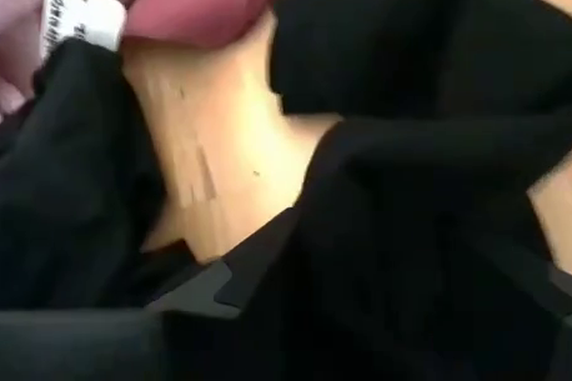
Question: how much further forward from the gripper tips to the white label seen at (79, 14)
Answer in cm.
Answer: 11.0

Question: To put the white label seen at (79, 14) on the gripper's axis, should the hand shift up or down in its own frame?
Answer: up

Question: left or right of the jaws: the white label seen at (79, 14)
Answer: left

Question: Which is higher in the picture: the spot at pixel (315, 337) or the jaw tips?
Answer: the jaw tips

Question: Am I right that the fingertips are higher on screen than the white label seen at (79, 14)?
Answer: no

